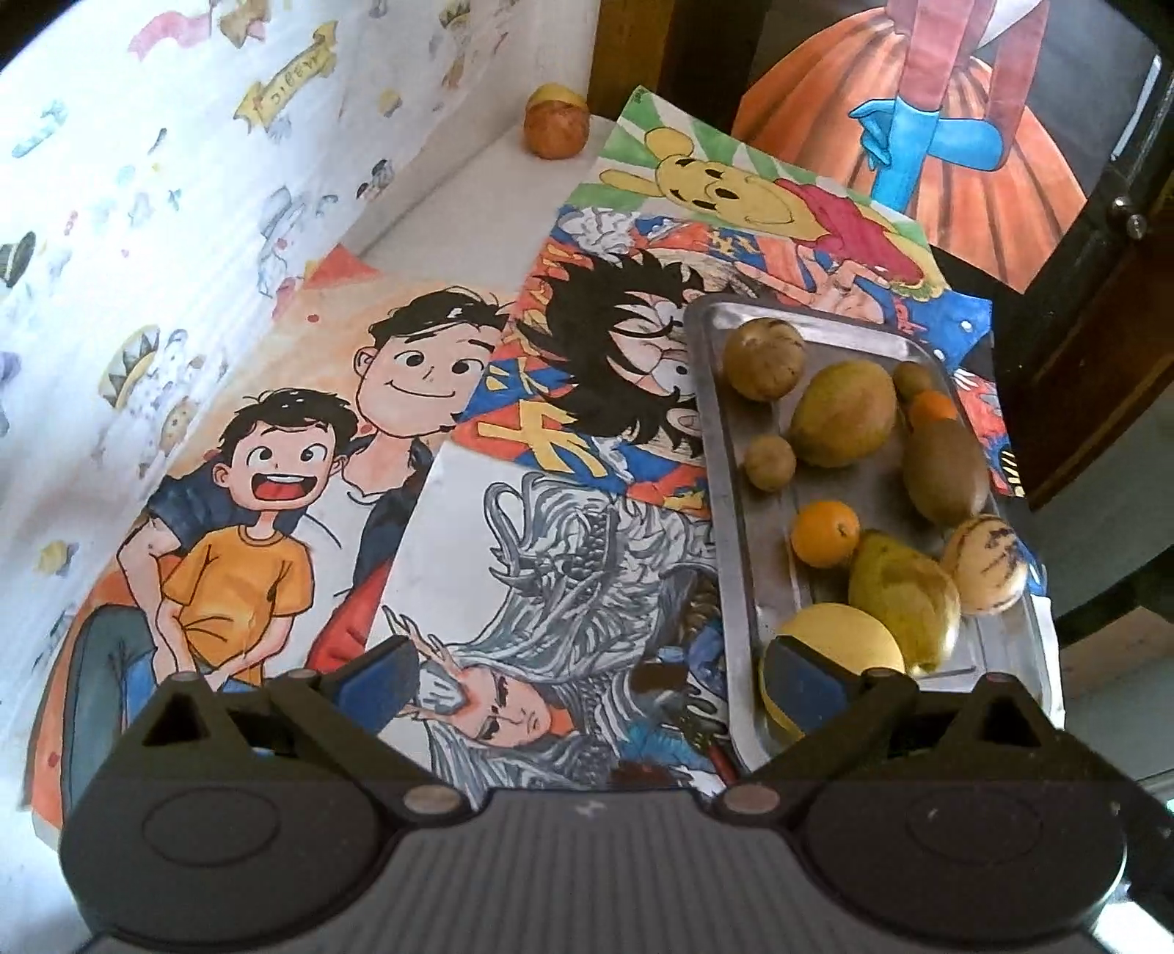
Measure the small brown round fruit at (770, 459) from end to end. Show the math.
Actual size ≈ 2.8 cm
Edges: (760, 490), (778, 436)
Size in pixels = √((778 − 760)² + (490 − 436)²) = 57 px
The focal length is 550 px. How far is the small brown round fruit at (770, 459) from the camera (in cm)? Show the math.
Depth = focal length × actual size ÷ size in pixels = 550 × 2.8 ÷ 57 = 27.0 cm
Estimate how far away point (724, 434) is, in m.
0.266
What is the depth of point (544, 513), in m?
0.237
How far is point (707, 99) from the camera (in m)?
0.609
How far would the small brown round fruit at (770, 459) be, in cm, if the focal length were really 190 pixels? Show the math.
Depth = focal length × actual size ÷ size in pixels = 190 × 2.8 ÷ 57 = 9.3 cm
